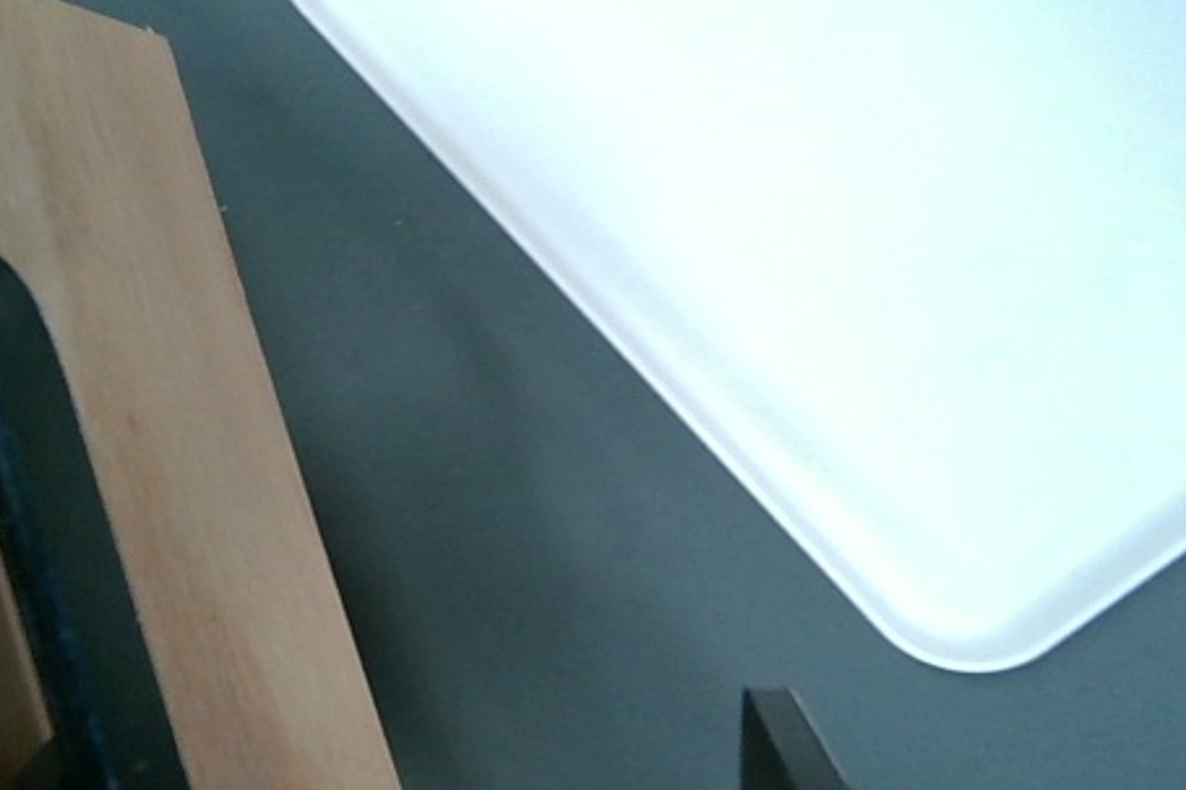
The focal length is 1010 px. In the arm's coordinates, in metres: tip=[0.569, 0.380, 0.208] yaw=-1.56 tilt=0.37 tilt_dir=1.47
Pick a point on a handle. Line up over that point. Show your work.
Handle: at (48, 520)
Where the gripper would land: (696, 452)
Error right in the image ≈ -0.027 m
Error up in the image ≈ 0.038 m (measured in the arm's xy plane; from this camera angle, the point appears below the landing spot)
Image right, in the arm's axes = (cos(yaw), sin(yaw)) = (cos(-1.56), sin(-1.56)) = (0.011, -1.000)
Image up, in the arm's axes = (-sin(yaw), cos(yaw)) = (1.000, 0.011)
Move = error right × image right + error up × image up = -0.027 × (0.011, -1.000) + 0.038 × (1.000, 0.011) = (0.038, 0.027) m
Goal = tip + move = (0.569, 0.380) + (0.038, 0.027) = (0.607, 0.407) m
Length of the move = √(0.038² + 0.027²) = 0.047 m
Already lined up (within 0.02 m)? 0.047 ≥ 0.02, so no
